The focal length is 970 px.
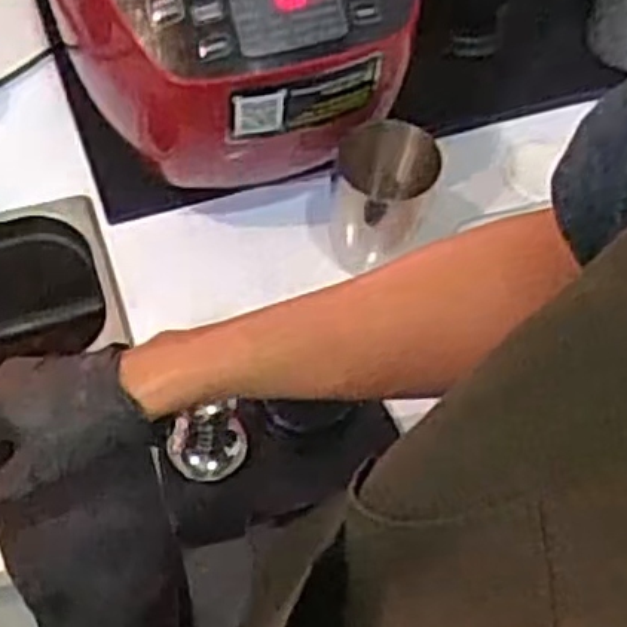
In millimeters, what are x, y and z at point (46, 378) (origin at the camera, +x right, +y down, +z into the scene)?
(-149, 36, 529)

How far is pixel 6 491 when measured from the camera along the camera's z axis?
0.532 m

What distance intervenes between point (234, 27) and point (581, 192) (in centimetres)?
29.9

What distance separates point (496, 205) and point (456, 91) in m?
0.148

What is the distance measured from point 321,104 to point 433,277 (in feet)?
0.737

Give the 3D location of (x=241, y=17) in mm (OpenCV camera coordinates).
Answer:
(-51, -190, 666)

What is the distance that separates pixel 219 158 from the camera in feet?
2.518

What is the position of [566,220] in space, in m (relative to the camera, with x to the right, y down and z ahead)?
(0.109, -0.038, 0.466)

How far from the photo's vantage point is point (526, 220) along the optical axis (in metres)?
0.519

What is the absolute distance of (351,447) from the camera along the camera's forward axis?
707 millimetres

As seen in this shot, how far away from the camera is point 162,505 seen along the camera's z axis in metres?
0.682

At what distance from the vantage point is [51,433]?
1.693 ft

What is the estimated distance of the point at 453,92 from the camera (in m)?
0.945

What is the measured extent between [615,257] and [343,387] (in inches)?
8.88

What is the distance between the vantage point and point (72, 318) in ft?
2.566

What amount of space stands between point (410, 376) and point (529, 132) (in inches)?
16.83

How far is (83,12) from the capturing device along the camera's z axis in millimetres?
783
